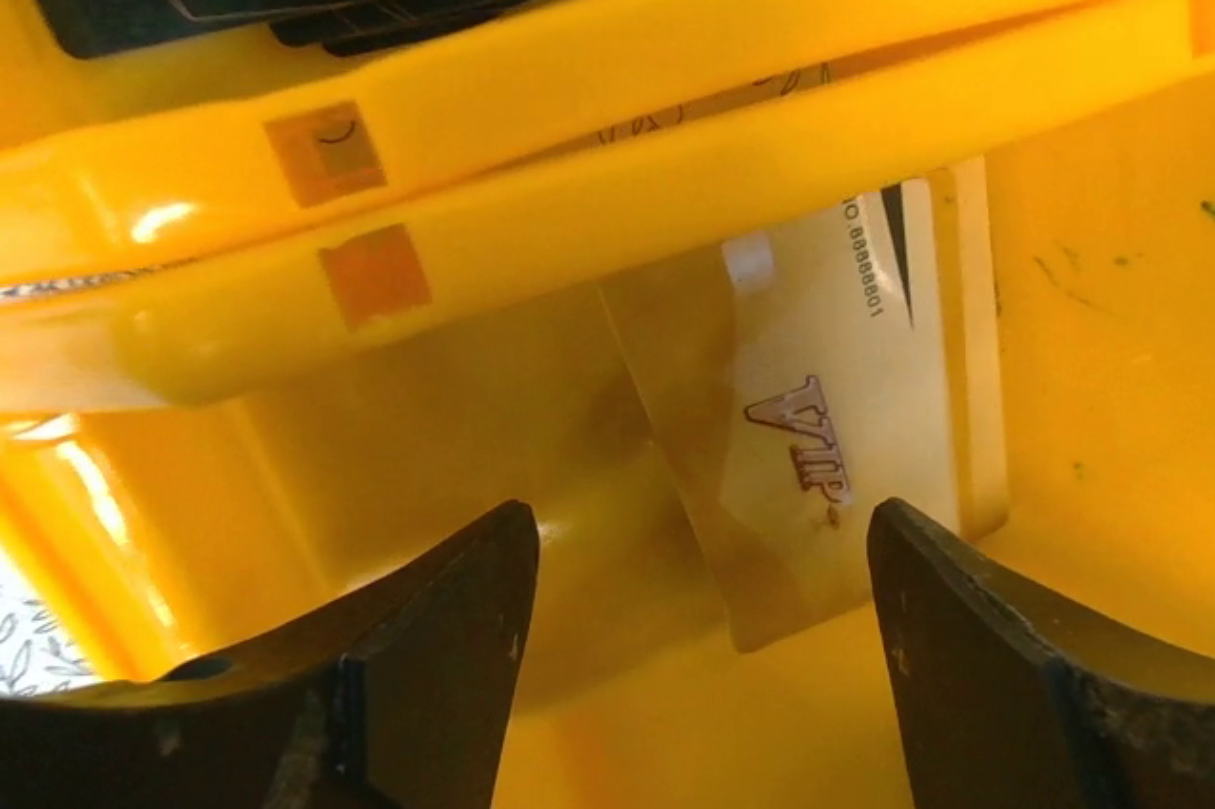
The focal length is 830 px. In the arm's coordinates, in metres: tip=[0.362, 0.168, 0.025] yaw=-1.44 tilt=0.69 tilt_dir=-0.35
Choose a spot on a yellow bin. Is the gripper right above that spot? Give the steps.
Yellow bin: pixel (218, 429)
Spot straight below the gripper: (687, 502)
Gap right in the picture ≈ -0.076 m
Gap up in the picture ≈ 0.022 m
Picture right, in the arm's axes = (cos(yaw), sin(yaw)) = (cos(-1.44), sin(-1.44)) = (0.130, -0.991)
Picture up, in the arm's axes = (-sin(yaw), cos(yaw)) = (0.991, 0.130)
Move = gap right * picture right + gap up * picture up = -0.076 * (0.130, -0.991) + 0.022 * (0.991, 0.130) = (0.012, 0.078) m
Target = tip + move = (0.362, 0.168) + (0.012, 0.078) = (0.374, 0.246) m
Length of the move = sqrt(0.012^2 + 0.078^2) = 0.079 m
Lined up (within 0.02 m)? 0.079 >= 0.02, so no
